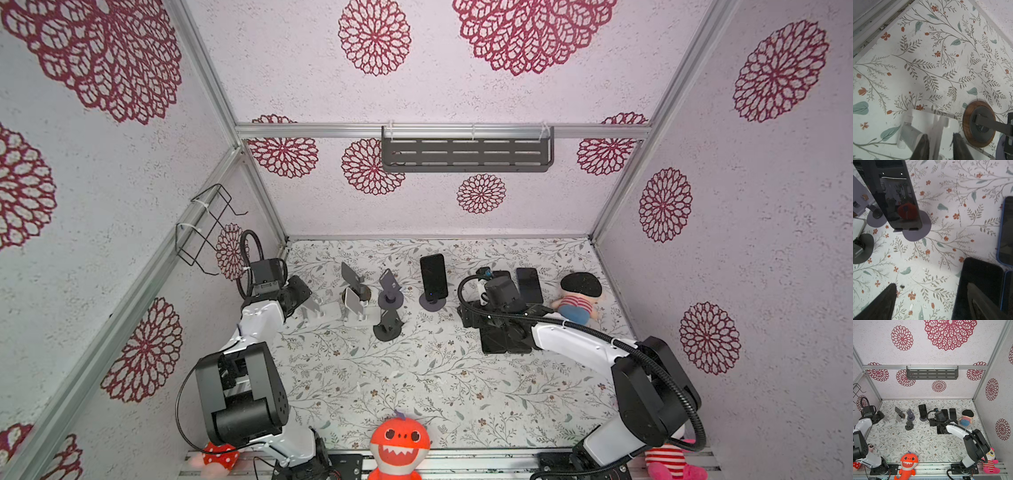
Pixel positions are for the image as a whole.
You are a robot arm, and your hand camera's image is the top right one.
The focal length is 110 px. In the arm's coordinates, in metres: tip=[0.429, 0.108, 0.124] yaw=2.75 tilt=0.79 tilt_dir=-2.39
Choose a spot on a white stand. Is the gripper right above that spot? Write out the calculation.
White stand: at (927, 122)
Where the gripper would land: (941, 140)
Gap right in the image ≈ 0.020 m, ignoring height (the point only appears left of the landing spot because of the viewpoint)
Gap up in the image ≈ -0.002 m
Image right, in the arm's axes = (cos(yaw), sin(yaw)) = (cos(2.75), sin(2.75)) = (-0.924, 0.382)
Image up, in the arm's axes = (-sin(yaw), cos(yaw)) = (-0.382, -0.924)
Move = gap right × image right + gap up × image up = 0.020 × (-0.924, 0.382) + (-0.002) × (-0.382, -0.924) = (-0.018, 0.009) m
Goal = tip + move = (0.429, 0.108) + (-0.018, 0.009) = (0.411, 0.117) m
Length of the move = √((-0.018)² + 0.009²) = 0.02012 m
Lined up (within 0.02 m)? 0.02012 ≥ 0.02, so no
